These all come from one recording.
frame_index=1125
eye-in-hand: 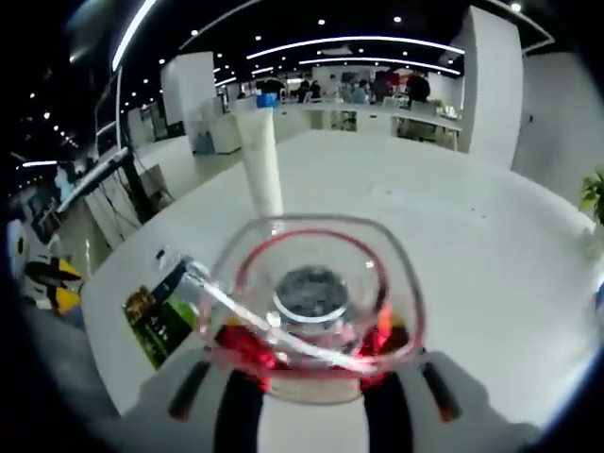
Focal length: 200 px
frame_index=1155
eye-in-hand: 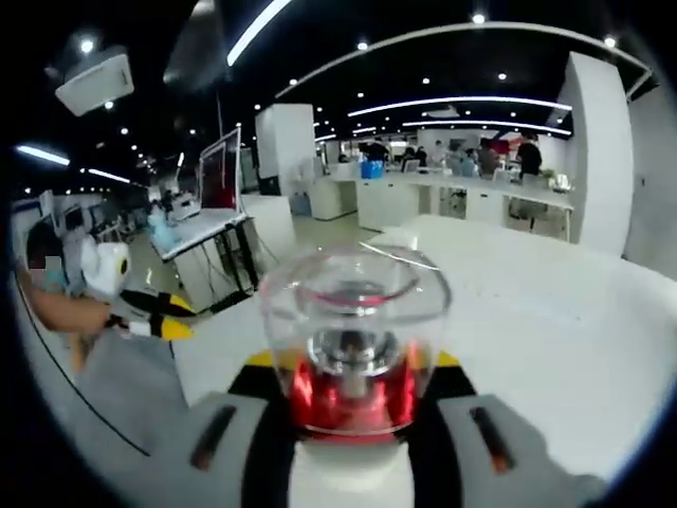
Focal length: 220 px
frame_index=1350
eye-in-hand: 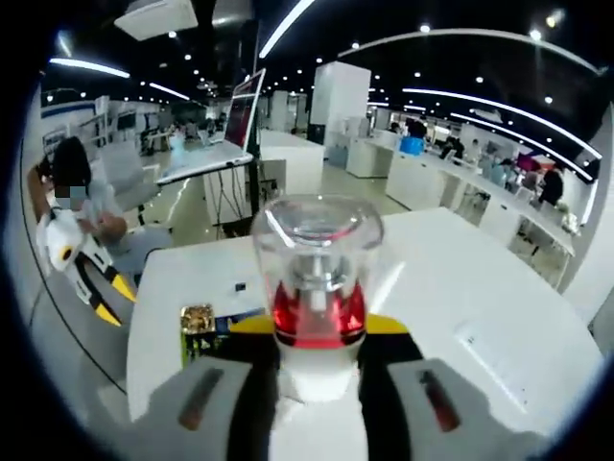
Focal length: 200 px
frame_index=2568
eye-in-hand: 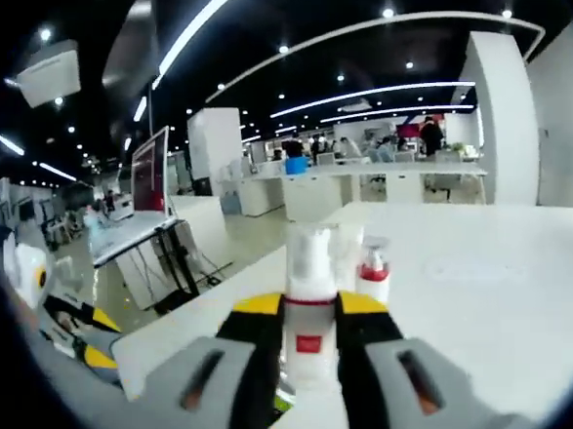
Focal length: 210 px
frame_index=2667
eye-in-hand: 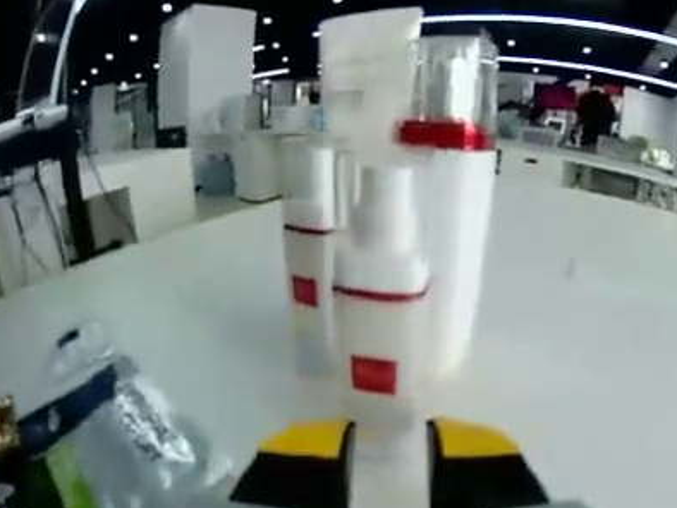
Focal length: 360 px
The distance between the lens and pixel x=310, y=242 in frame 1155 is 10ft.
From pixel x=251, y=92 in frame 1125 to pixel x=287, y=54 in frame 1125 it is 5ft.
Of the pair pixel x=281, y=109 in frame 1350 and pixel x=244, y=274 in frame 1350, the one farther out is pixel x=281, y=109 in frame 1350.
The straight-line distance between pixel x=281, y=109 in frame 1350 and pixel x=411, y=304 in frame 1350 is 20ft.
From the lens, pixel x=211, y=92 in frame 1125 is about 11ft away.
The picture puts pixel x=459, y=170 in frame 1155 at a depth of 13ft.
